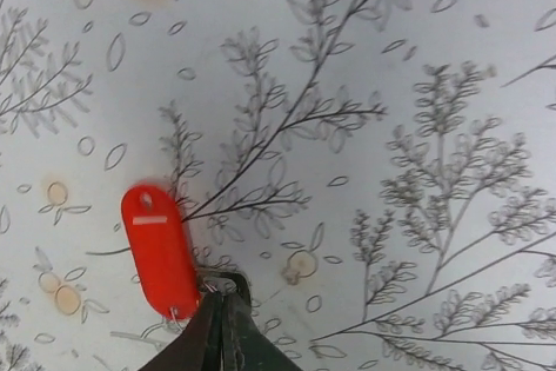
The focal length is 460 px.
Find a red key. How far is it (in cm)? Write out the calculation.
Location: (160, 252)
Edges: (141, 182), (181, 319)
Apparent span = √((181 - 141)² + (319 - 182)²) = 143 px
Physical span ≈ 4.9 cm
Depth = focal length × physical span / apparent span = 460 × 4.9 / 143 = 15.8 cm
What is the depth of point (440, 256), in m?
0.13
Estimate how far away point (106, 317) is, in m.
0.17
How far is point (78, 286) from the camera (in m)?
0.17
